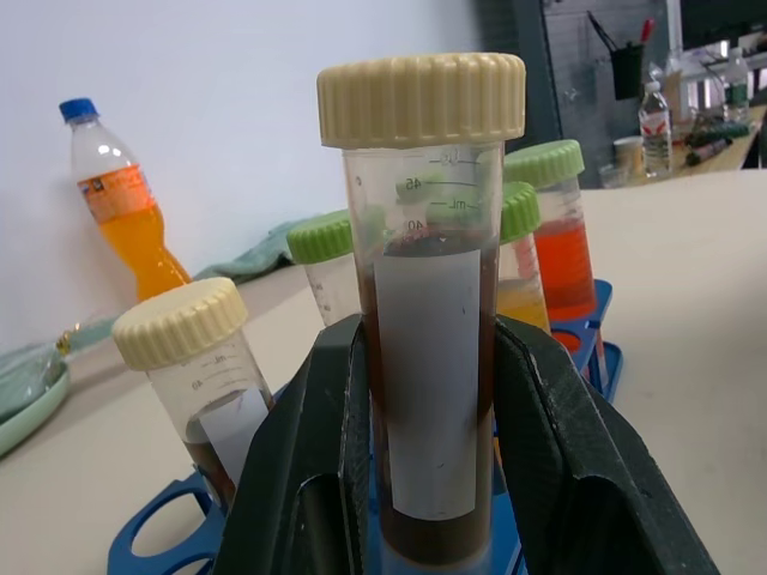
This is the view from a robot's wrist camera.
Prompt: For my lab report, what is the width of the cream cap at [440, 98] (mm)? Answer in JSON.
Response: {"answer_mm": 11}

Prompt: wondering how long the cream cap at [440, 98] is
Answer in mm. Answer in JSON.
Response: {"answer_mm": 31}

